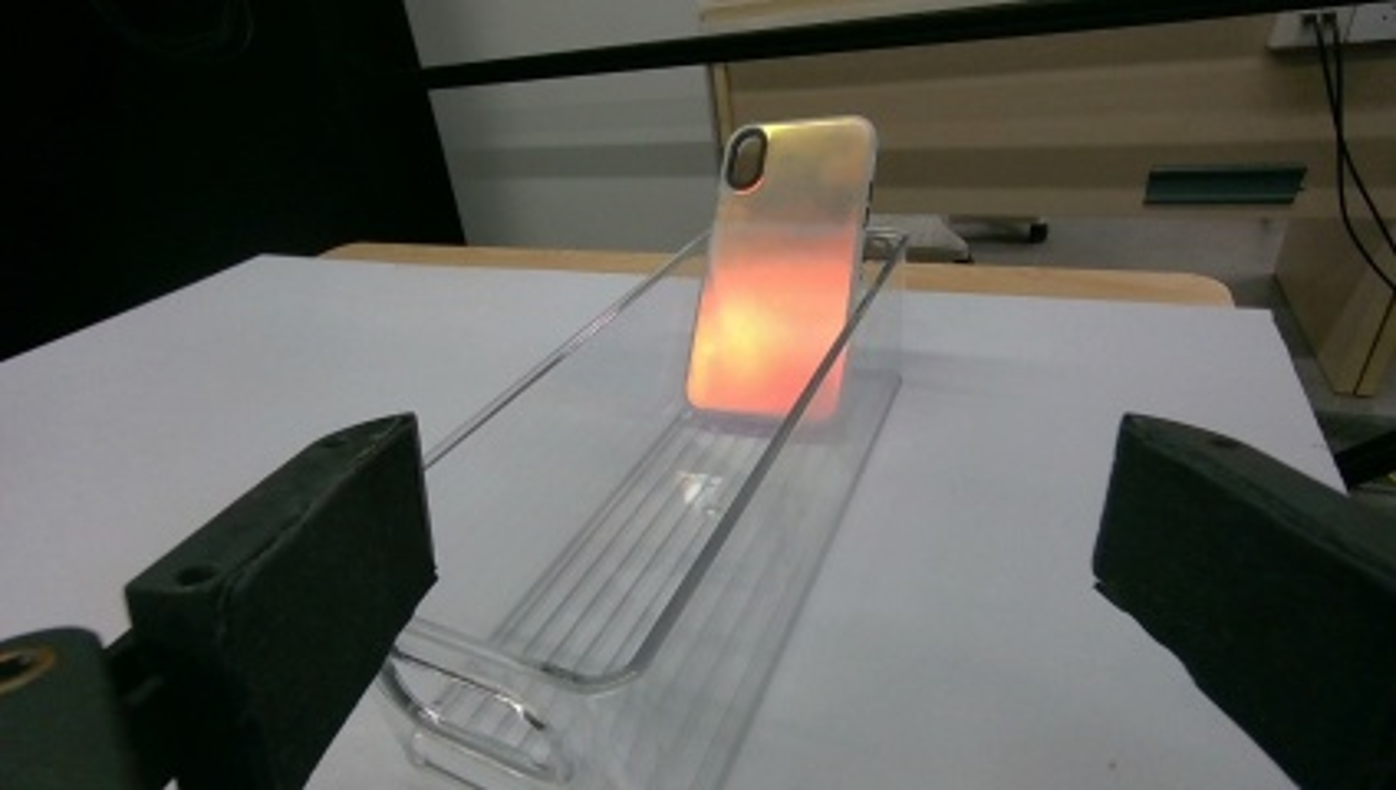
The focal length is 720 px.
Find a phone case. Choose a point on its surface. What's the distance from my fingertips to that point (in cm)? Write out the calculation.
Where the fingertips would meet: at (752, 435), depth ≈ 11.2 cm
Phone case: at (791, 189), depth ≈ 33.1 cm
Forward = object depth − fingertip depth = 33.1 − 11.2 = 21.9 cm
Right of the fingertips ≈ 3.5 cm
Down from the fingertips ≈ -10.1 cm
Total distance = √(forward² + right² + down²) = √(21.9² + 3.5² + (-10.1)²) = 24.4 cm
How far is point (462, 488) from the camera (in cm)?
21.9
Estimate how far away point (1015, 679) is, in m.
0.20
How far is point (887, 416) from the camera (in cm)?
32.0
